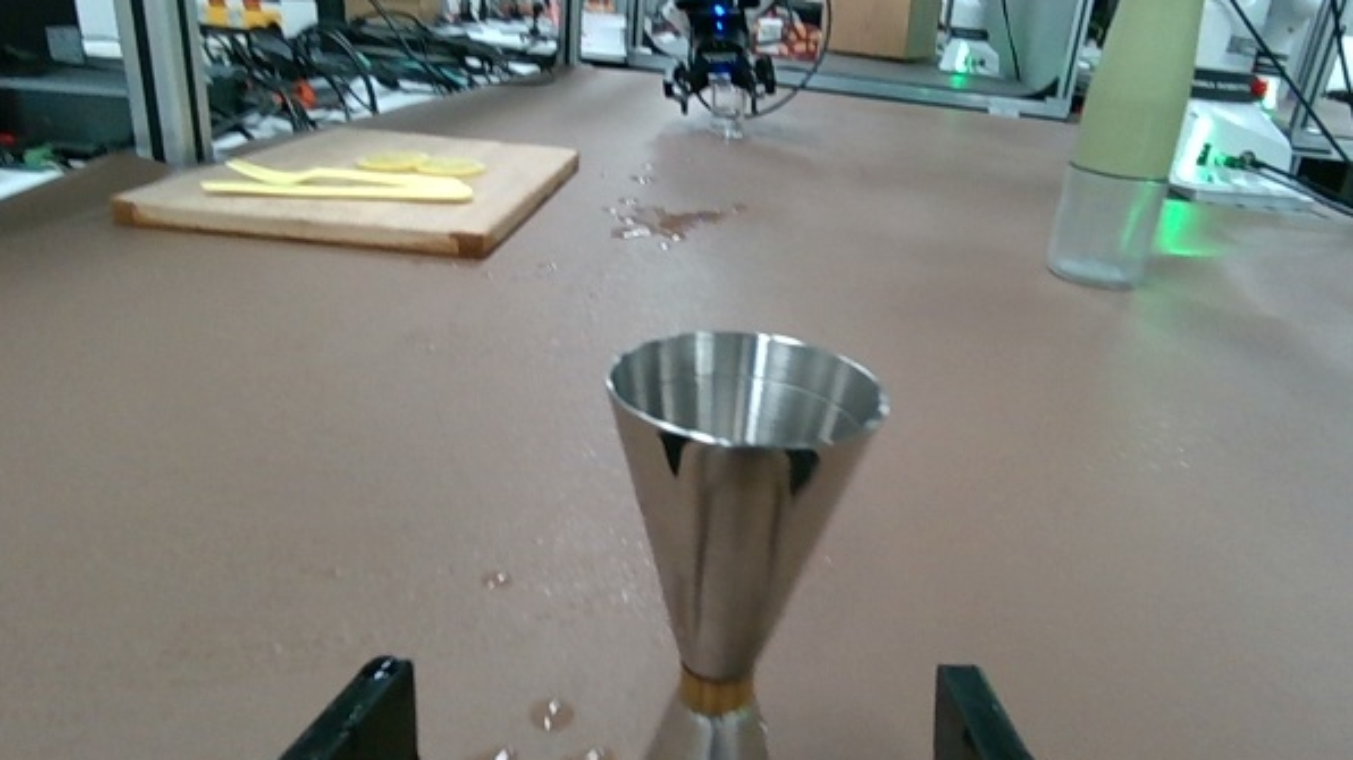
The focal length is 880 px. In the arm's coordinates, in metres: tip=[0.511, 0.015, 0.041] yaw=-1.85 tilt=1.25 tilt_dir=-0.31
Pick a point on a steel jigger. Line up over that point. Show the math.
Steel jigger: at (736, 543)
Where the gripper would land: (679, 680)
Gap right in the picture ≈ 0.008 m
Gap up in the picture ≈ -0.010 m (measured in the arm's xy plane; from this camera angle, the point appears above the landing spot)
Picture right, in the arm's axes = (cos(yaw), sin(yaw)) = (cos(-1.85), sin(-1.85)) = (-0.276, -0.961)
Picture up, in the arm's axes = (-sin(yaw), cos(yaw)) = (0.961, -0.276)
Move = gap right × picture right + gap up × picture up = 0.008 × (-0.276, -0.961) + (-0.010) × (0.961, -0.276) = (-0.012, -0.005) m
Goal = tip + move = (0.511, 0.015) + (-0.012, -0.005) = (0.499, 0.010) m
Length of the move = √((-0.012)² + (-0.005)²) = 0.013 m
Lined up before the move (within 0.02 m)? 0.013 < 0.02, so yes
